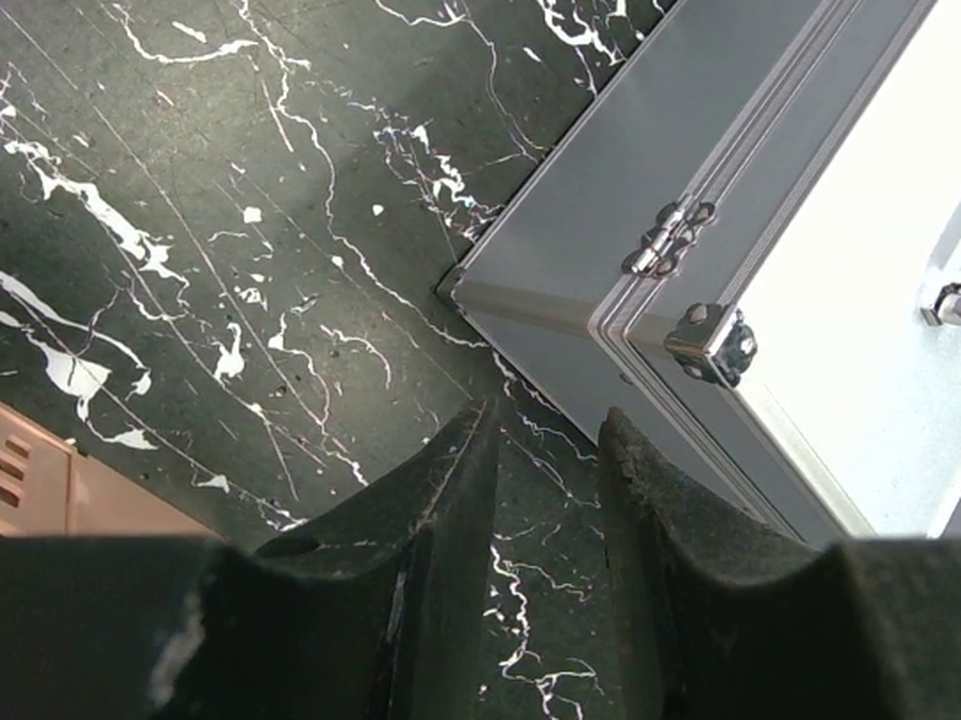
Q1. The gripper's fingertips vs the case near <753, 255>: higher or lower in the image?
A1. The gripper's fingertips are lower in the image.

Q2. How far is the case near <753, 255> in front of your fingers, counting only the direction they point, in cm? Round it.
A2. 5 cm forward.

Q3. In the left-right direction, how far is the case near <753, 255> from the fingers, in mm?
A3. It comes to 55 mm right.

